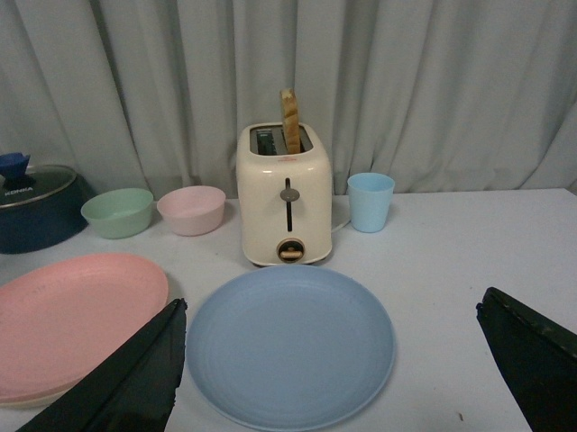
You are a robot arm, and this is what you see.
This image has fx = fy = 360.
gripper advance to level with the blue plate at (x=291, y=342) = 20.8 cm.
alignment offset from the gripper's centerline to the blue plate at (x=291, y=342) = Left by 0.6 cm / down by 25.6 cm.
